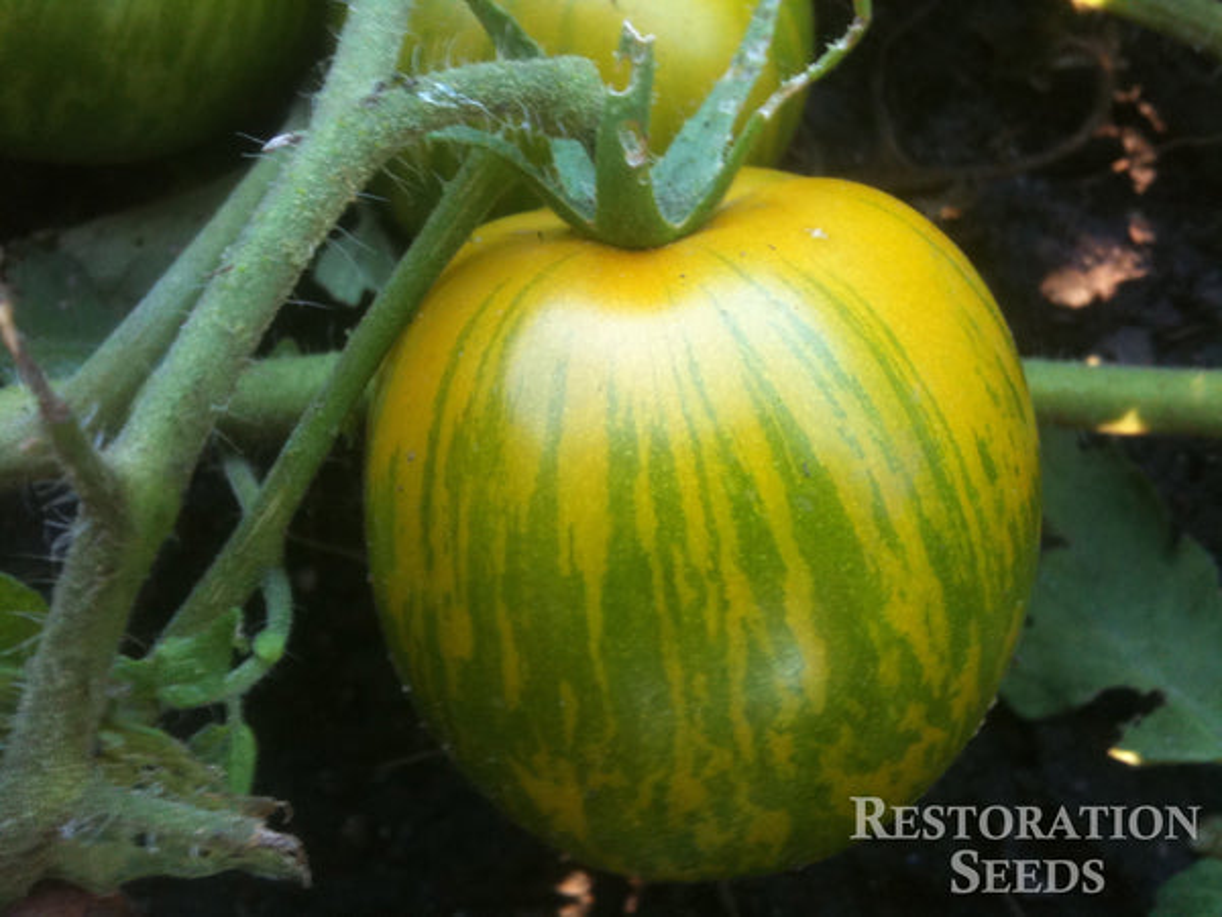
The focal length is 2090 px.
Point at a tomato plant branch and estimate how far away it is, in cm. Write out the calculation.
Pixel: (339, 398)
Endpoints: (176, 634), (489, 157)
Size in pixels = √((489 - 176)² + (634 - 157)²) = 571 px
Physical size ≈ 5.4 cm
Depth = focal length × physical size / size in pixels = 2090 × 5.4 / 571 = 19.8 cm
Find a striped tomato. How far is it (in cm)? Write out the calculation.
Pixel: (703, 526)
Endpoints: (502, 801), (929, 227)
Size in pixels = √((929 - 502)² + (801 - 227)²) = 715 px
Physical size ≈ 6.5 cm
Depth = focal length × physical size / size in pixels = 2090 × 6.5 / 715 = 19.0 cm
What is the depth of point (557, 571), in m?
0.185
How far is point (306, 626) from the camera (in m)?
0.264
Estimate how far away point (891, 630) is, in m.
0.188
